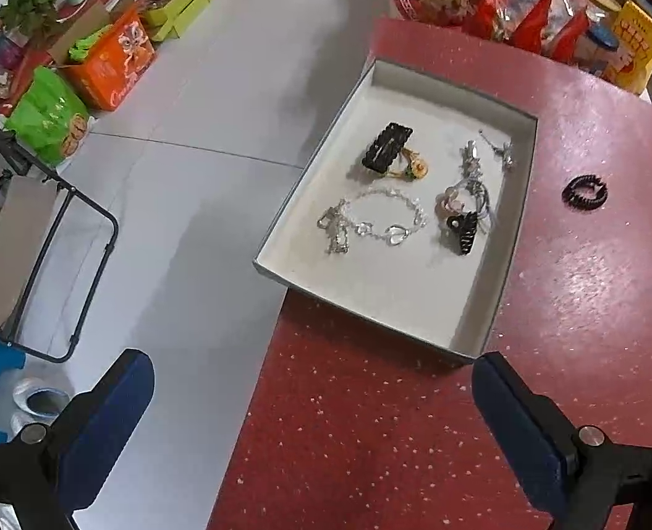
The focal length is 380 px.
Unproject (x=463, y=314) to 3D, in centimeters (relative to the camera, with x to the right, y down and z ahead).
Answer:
(12.4, 4.6, 32.9)

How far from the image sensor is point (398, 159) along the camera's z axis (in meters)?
0.386

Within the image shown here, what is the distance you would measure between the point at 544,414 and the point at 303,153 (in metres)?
1.060

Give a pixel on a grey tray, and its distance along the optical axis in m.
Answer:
(492, 310), 0.307 m

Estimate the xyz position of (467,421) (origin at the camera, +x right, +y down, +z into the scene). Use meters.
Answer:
(0.124, 0.137, 0.297)

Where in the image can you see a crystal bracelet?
(369,217)

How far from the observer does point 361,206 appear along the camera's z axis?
0.369 m

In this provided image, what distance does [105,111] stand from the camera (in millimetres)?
1206

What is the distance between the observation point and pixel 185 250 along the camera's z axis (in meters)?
0.977

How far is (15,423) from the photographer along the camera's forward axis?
0.741 metres

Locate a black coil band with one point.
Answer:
(585,193)

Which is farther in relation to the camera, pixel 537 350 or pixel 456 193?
pixel 456 193

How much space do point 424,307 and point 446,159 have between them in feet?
0.544

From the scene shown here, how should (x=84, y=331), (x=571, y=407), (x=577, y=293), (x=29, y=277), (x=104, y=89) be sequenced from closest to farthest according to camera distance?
(x=571, y=407)
(x=577, y=293)
(x=29, y=277)
(x=84, y=331)
(x=104, y=89)

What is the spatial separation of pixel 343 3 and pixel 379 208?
145.1 cm

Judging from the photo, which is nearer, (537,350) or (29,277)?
(537,350)

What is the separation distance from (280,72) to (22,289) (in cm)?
105.8

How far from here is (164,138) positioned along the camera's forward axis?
112.6 centimetres

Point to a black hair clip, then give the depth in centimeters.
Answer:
(387,146), 37.6 centimeters

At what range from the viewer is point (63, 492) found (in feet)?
0.176

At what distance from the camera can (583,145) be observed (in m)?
0.394

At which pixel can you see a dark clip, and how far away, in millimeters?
(465,217), 338 millimeters
